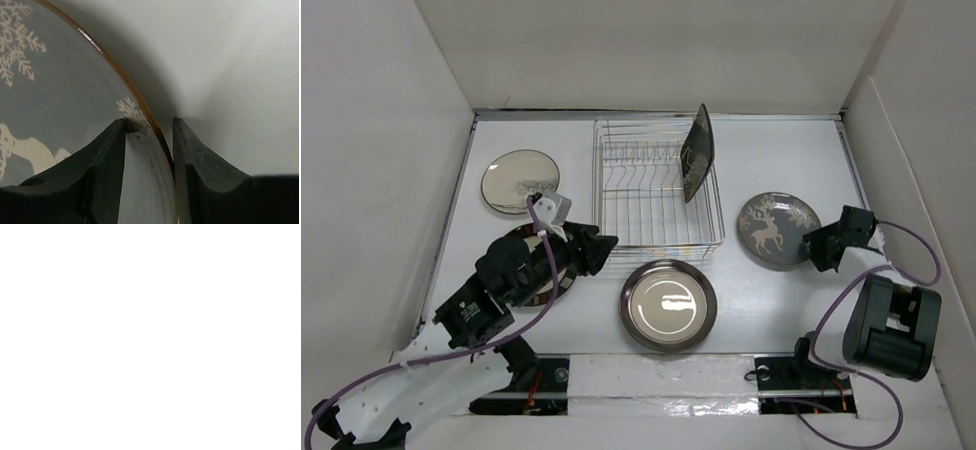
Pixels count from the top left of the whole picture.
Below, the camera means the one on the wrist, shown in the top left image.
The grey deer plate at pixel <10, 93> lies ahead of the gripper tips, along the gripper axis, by 3.5 cm.
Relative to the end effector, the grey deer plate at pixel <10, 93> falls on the left.
